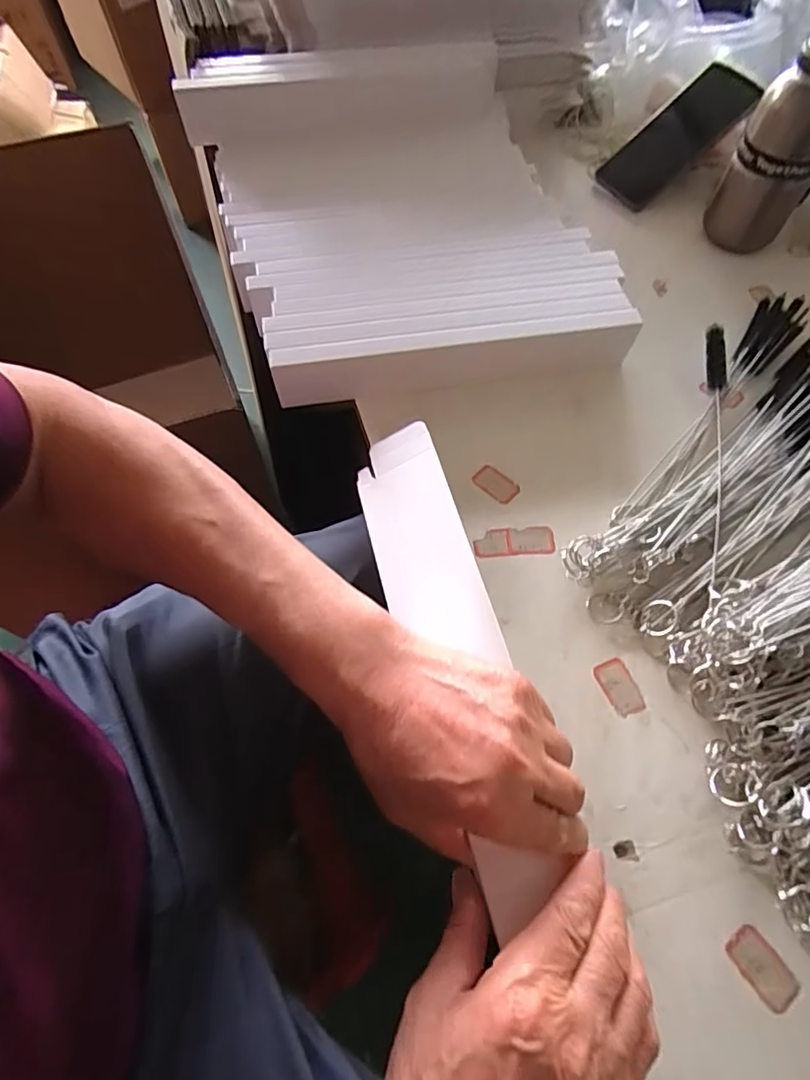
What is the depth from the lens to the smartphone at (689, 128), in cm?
60.7
